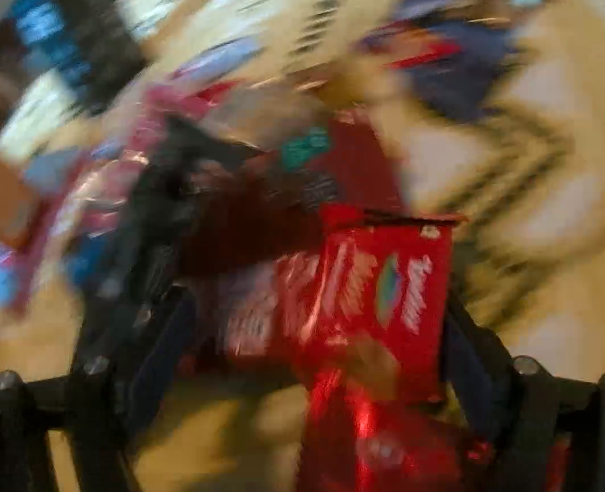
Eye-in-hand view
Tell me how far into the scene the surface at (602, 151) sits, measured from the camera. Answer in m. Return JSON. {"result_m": 0.102}
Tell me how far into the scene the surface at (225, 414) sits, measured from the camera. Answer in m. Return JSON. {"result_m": 0.123}
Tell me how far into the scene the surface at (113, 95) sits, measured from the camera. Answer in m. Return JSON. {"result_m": 0.318}
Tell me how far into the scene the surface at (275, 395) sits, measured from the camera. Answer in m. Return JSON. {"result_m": 0.119}
